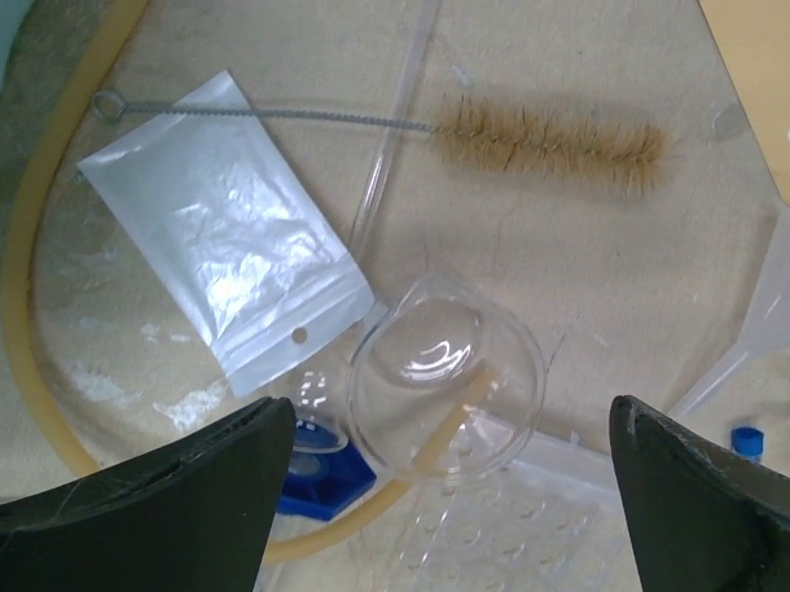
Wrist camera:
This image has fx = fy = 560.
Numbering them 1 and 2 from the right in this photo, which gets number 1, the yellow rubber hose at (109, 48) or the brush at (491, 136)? the brush
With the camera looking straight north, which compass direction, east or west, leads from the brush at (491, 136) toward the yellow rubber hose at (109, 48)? west
